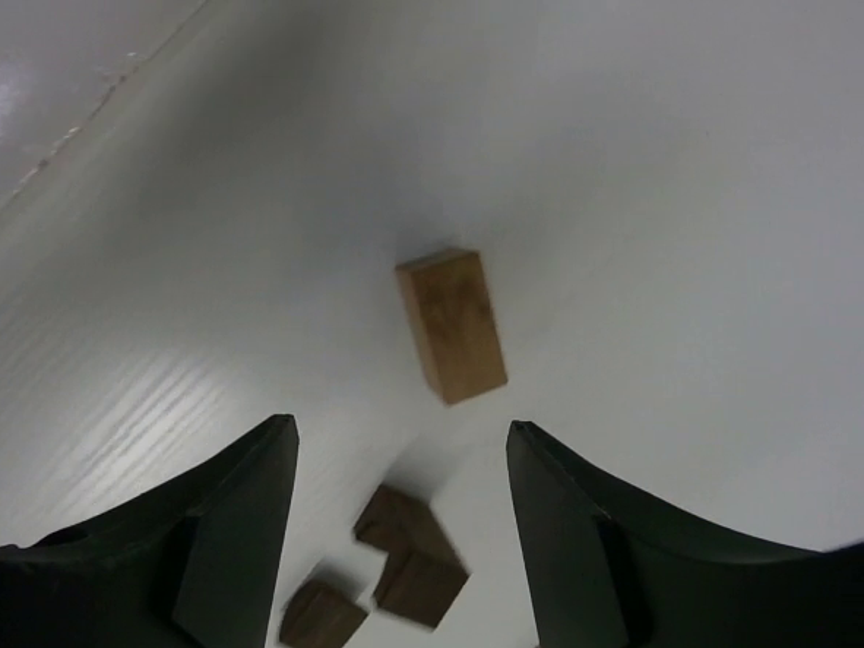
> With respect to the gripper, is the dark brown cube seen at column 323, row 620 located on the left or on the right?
left
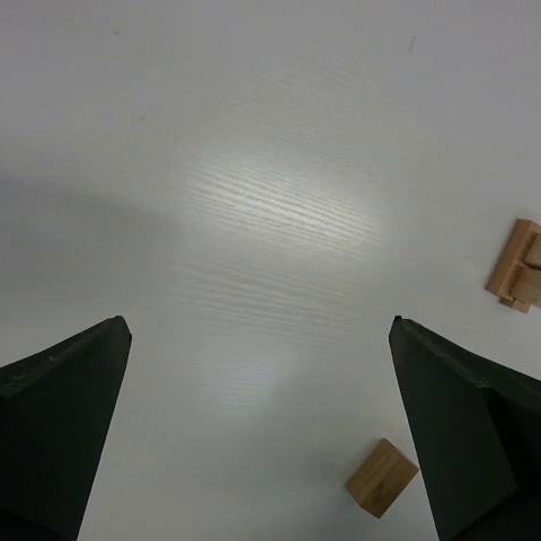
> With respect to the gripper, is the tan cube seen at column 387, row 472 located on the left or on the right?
right
